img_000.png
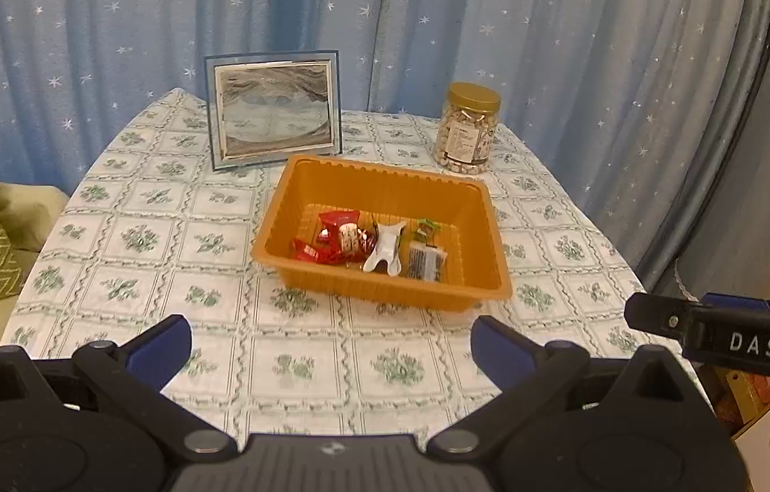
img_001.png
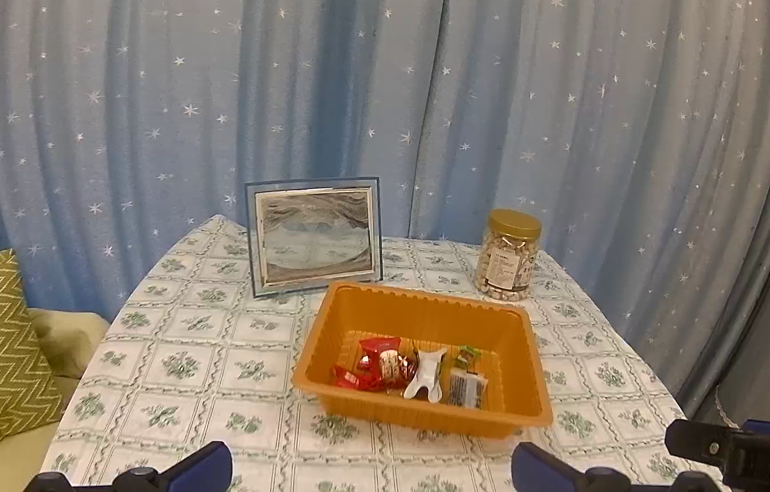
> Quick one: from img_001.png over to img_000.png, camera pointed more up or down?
down
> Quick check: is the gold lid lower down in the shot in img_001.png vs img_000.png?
yes
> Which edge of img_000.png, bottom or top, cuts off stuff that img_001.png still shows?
top
